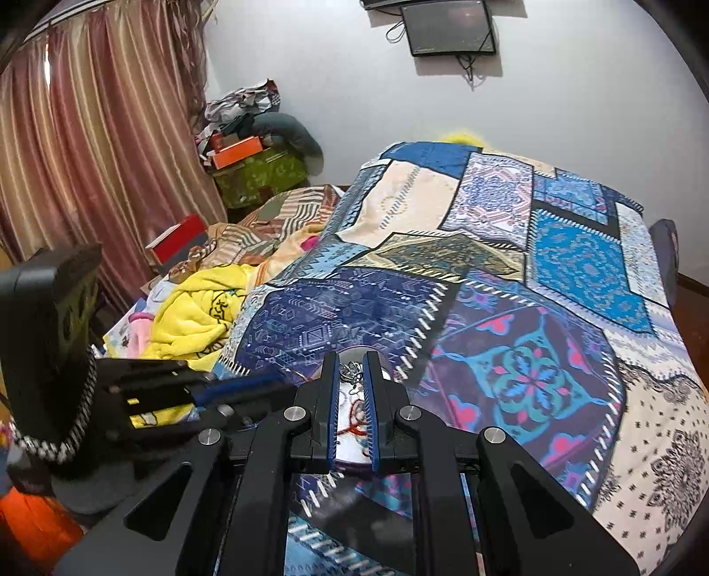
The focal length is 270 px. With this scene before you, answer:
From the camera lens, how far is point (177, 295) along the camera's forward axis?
483mm

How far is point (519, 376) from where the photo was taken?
0.606 feet

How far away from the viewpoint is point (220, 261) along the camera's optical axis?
79.5 centimetres

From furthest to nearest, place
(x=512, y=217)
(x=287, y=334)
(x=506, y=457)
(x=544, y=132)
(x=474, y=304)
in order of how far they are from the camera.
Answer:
(x=544, y=132)
(x=512, y=217)
(x=287, y=334)
(x=474, y=304)
(x=506, y=457)

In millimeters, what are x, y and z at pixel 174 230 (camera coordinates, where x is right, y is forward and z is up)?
(-764, 1026, 281)

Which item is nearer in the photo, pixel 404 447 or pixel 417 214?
pixel 404 447

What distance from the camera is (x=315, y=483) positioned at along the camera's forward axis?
0.17m

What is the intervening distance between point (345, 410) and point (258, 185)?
59.12 inches

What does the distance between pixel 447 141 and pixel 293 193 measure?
81.8 centimetres

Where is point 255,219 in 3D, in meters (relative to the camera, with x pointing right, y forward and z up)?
(-0.382, 1.093, 0.311)

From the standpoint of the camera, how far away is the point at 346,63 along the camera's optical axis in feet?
3.57

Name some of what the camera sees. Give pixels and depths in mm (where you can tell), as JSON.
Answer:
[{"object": "small silver ornament", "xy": [352, 370], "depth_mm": 221}, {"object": "dark screen", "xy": [448, 26]}, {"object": "curtain", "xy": [89, 155]}, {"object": "box", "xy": [354, 443], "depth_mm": 174}]

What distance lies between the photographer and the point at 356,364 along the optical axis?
8.71 inches

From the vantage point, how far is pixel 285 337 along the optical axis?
0.934 ft

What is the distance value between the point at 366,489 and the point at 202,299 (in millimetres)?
447

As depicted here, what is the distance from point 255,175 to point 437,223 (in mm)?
1255

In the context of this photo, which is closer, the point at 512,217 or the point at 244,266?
the point at 512,217

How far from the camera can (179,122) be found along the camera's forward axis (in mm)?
1322
